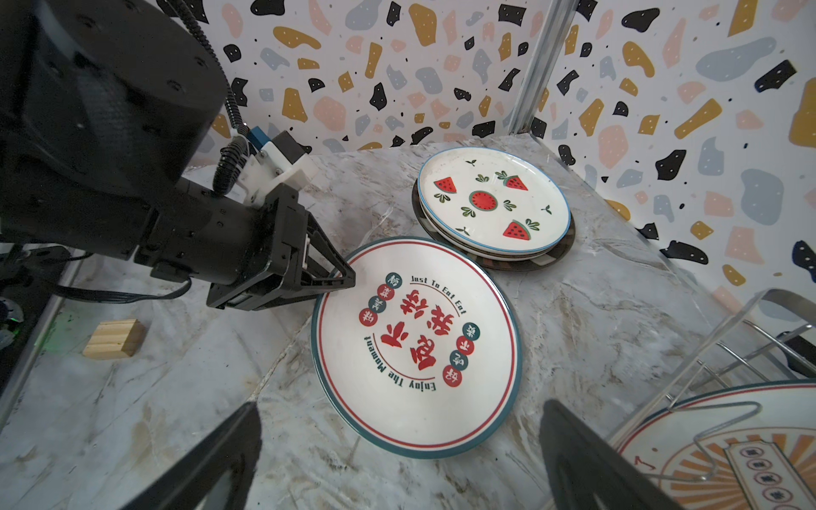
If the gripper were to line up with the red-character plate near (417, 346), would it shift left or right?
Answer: Right
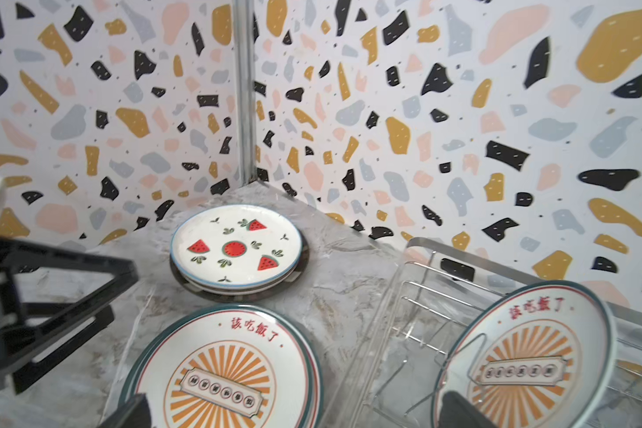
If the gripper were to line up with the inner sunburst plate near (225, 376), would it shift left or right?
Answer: Left
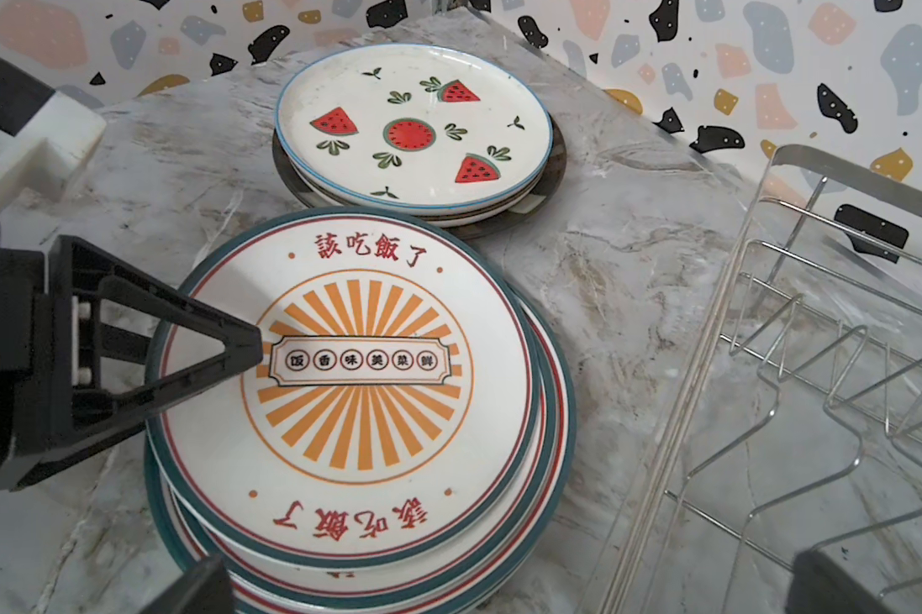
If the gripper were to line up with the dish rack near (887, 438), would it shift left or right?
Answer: Right
